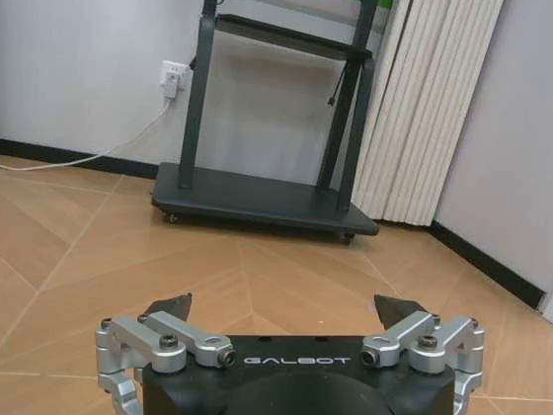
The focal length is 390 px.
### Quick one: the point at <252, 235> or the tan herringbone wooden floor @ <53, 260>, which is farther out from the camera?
The point at <252, 235>.

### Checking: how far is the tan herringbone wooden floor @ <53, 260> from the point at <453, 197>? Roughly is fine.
About 1.4 m.

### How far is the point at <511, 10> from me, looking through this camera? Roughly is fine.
About 1.4 m.

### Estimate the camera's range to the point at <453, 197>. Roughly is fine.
About 1.5 m.

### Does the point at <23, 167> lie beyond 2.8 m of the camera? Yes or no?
No.

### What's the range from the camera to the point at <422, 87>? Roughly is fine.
About 1.4 m.

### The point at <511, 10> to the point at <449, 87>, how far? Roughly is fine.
About 0.3 m.

